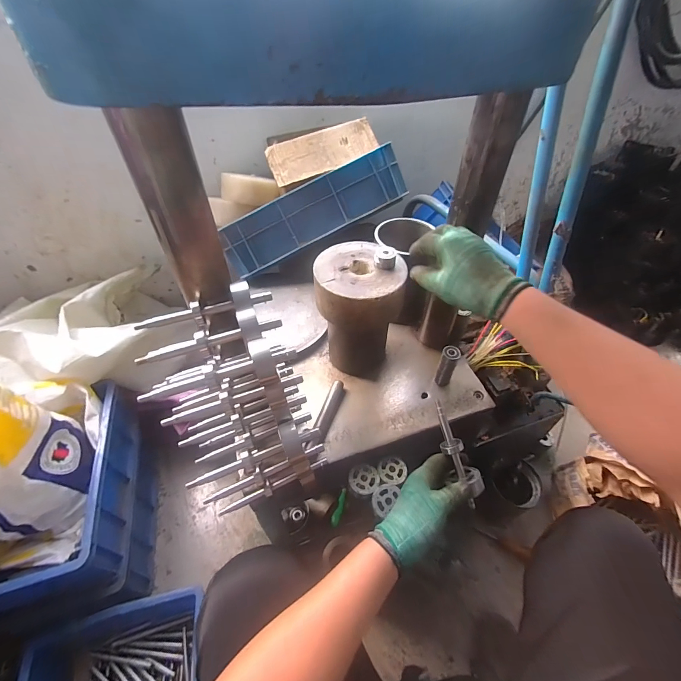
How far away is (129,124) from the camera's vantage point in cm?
31.3

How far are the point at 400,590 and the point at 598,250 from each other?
1408 millimetres

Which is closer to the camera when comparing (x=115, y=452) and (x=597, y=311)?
(x=115, y=452)

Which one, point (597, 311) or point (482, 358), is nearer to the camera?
point (482, 358)

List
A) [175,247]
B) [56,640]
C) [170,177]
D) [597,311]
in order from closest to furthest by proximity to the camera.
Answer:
1. [170,177]
2. [175,247]
3. [56,640]
4. [597,311]

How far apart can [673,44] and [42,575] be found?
208.8 cm

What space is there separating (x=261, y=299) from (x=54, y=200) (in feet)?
2.499

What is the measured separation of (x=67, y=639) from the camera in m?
0.697

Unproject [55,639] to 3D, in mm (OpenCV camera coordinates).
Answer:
(-515, 544, 683)

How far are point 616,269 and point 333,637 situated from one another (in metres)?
1.525

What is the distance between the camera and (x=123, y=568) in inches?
29.13

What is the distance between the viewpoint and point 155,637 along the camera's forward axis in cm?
76.0

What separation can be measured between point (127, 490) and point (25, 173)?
750 millimetres

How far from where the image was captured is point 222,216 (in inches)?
33.86

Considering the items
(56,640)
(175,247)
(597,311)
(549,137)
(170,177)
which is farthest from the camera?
(597,311)

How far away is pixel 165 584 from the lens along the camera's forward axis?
32.97 inches

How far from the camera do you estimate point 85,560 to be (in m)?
0.629

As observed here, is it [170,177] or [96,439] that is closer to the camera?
[170,177]

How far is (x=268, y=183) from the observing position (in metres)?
0.794

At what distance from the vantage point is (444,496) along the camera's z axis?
1.437 feet

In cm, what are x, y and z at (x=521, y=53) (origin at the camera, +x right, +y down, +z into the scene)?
(19.7, -31.2, 35.3)

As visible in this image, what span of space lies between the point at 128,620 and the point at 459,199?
1.044 m

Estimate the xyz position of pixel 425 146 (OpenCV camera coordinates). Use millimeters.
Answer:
(277, -620, 1070)
